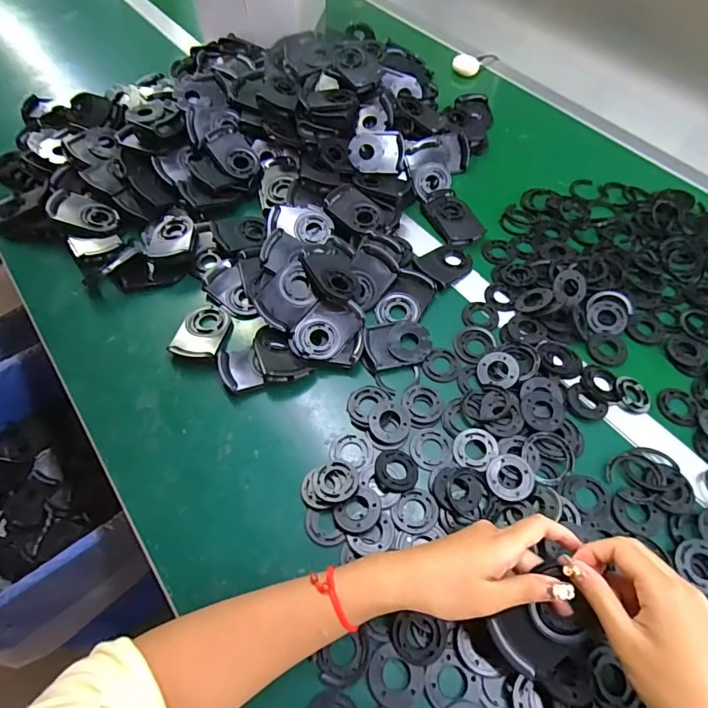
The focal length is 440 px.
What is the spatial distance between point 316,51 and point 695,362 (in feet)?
2.25

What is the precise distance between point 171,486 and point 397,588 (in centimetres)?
24.8

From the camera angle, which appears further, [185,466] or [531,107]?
[531,107]

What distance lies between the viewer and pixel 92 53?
1.19 m

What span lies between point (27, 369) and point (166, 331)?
49.9cm

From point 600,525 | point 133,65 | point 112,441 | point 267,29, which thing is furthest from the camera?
point 133,65

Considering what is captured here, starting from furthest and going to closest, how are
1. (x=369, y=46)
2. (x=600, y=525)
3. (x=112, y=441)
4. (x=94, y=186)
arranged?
(x=369, y=46) > (x=94, y=186) > (x=112, y=441) > (x=600, y=525)

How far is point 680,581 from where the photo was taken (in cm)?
29.7

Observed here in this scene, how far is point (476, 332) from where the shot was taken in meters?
0.53

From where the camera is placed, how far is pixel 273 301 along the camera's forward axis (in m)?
0.52

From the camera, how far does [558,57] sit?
5.528 ft

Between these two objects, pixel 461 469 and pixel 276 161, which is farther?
pixel 276 161

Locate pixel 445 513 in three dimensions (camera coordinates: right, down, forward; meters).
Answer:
(0.087, 0.151, 0.421)

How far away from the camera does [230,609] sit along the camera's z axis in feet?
1.10

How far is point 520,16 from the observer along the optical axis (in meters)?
1.74

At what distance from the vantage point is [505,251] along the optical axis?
609 millimetres

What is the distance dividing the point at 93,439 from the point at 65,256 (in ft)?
0.87

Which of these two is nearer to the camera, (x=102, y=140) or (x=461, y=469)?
(x=461, y=469)

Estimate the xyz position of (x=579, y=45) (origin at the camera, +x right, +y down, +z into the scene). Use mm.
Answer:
(863, -1180, 1699)

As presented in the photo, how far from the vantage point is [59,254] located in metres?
0.58

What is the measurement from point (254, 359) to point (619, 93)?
1.81m

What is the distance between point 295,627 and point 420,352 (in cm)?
30.1

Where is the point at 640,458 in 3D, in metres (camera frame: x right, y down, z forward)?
(0.290, 0.106, 0.450)
